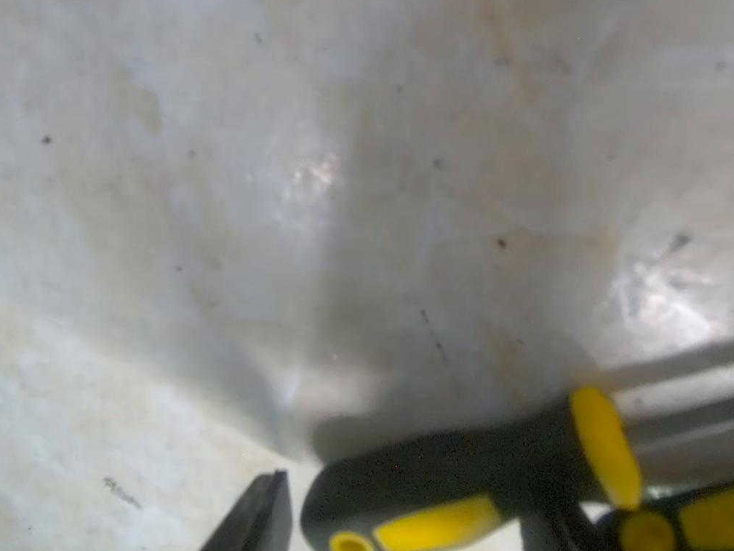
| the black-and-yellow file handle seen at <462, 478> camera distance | 89 mm |
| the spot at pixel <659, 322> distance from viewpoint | 70 mm |
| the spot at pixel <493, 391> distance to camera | 86 mm |
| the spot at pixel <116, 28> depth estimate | 69 mm |
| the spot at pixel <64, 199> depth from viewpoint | 89 mm |
